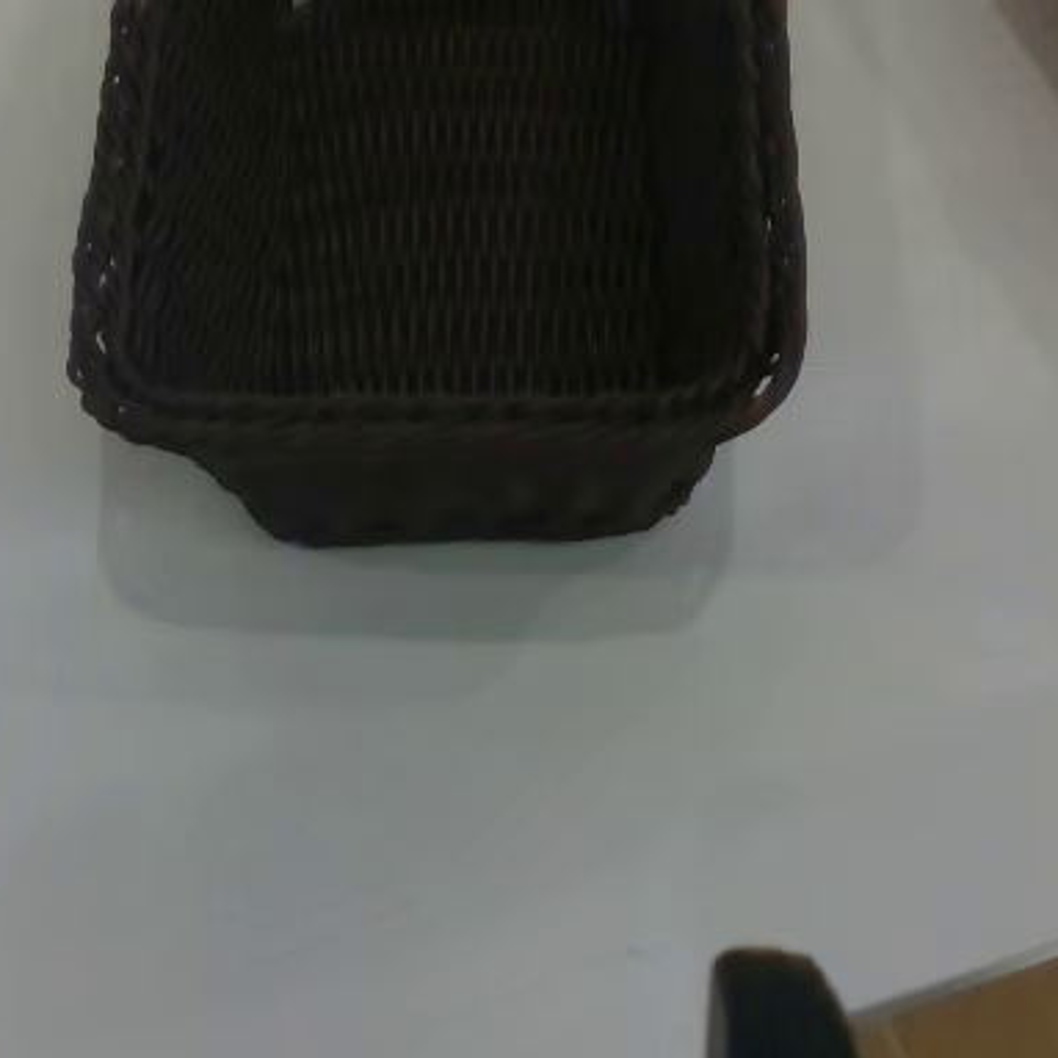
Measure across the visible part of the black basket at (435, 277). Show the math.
True size ≈ 19.4 cm
Edges: (73, 273), (805, 273)
Apparent size = 805 - 73 = 732 px
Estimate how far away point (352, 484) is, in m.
0.48
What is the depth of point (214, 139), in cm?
54.0
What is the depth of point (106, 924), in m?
0.49
